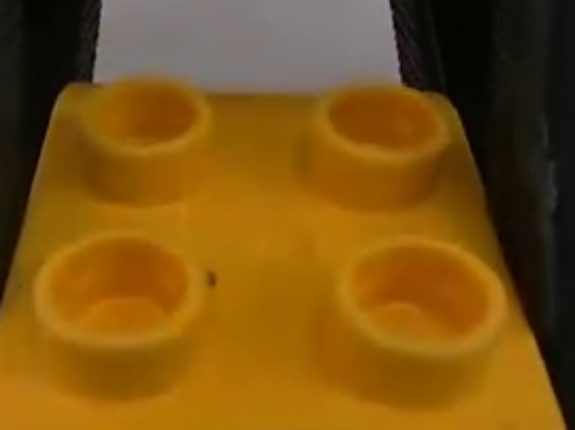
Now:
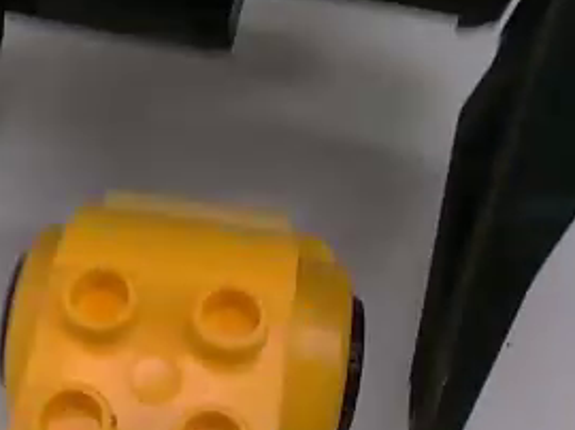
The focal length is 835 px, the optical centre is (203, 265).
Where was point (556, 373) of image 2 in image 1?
out of view
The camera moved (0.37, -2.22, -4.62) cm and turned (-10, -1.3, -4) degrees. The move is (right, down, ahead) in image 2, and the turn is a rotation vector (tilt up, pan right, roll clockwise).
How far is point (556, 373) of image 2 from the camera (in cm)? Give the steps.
Same point in image 1: out of view, so can't triangulate
Depth ≈ 16.9 cm
